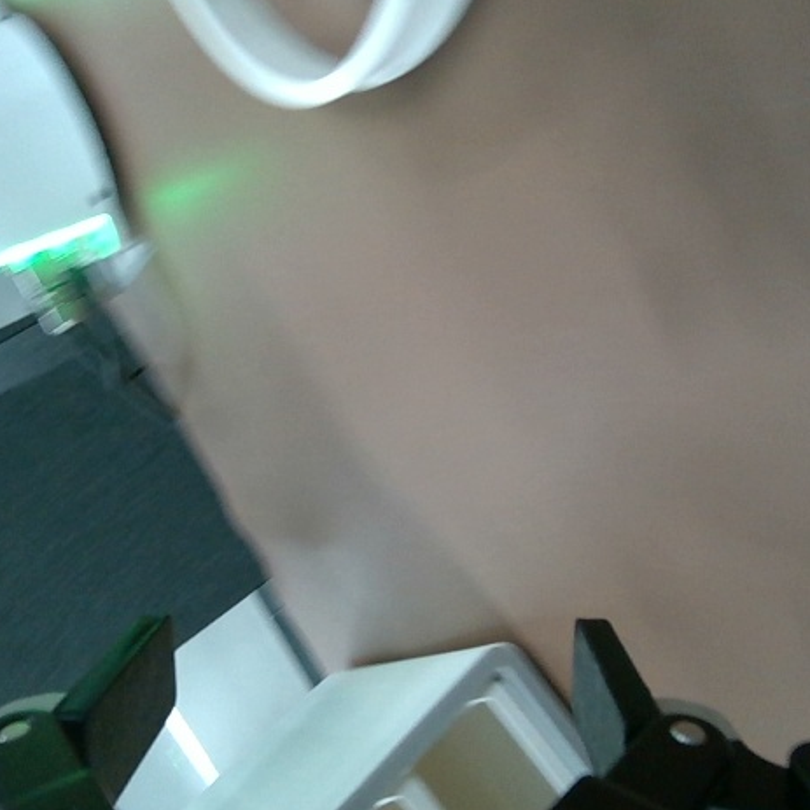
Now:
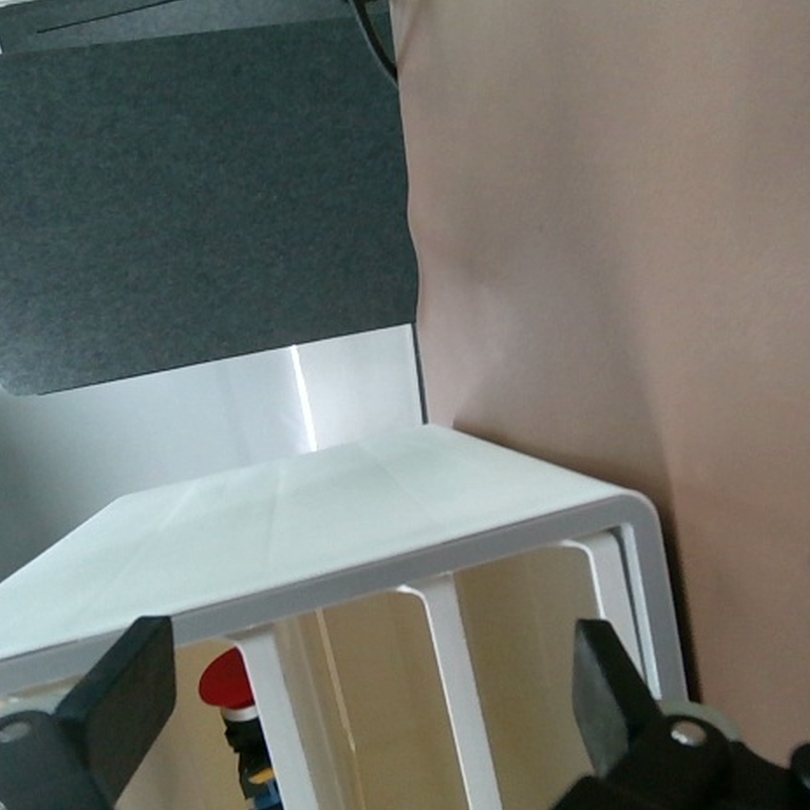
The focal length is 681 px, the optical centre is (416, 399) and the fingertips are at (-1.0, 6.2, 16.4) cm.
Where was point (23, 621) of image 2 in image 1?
out of view
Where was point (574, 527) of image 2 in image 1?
[471, 689]
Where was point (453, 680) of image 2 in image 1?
out of view
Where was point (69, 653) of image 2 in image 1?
out of view
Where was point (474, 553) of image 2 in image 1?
[417, 745]
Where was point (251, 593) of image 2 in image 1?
out of view
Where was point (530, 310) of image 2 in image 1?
[368, 551]
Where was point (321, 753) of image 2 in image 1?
out of view
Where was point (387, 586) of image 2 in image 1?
[369, 808]
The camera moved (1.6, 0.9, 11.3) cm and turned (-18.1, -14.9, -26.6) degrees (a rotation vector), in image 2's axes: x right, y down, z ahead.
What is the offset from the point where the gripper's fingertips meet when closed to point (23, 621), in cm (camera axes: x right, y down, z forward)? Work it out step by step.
In image 1: out of view, so can't triangulate
Depth by eye ≈ 24.7 cm
Right of the camera ≈ -14.4 cm
Down from the camera ≈ 8.2 cm
From the fingertips = (right, down, depth) - fingertips = (-14.4, 8.2, 24.7) - (-1.0, 6.2, 16.4) = (-13.4, 2.0, 8.3) cm
Would the fingertips close on that exact spot? no
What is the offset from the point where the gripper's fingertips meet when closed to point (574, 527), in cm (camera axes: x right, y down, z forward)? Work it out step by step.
In image 1: (471, 689)
Lens distortion: small, but the parallax is too slight for a reliable depth
Depth by eye ≈ 24.8 cm
Right of the camera = (x - centre x) · depth / focal length = (574 - 416) · 24.8 / 681 = 5.8 cm
Down from the camera = (y - centre y) · depth / focal length = (527 - 399) · 24.8 / 681 = 4.7 cm
From the fingertips = (right, down, depth) - fingertips = (5.8, 4.7, 24.8) - (-1.0, 6.2, 16.4) = (6.8, -1.5, 8.4) cm
Would the fingertips close on that exact spot? no
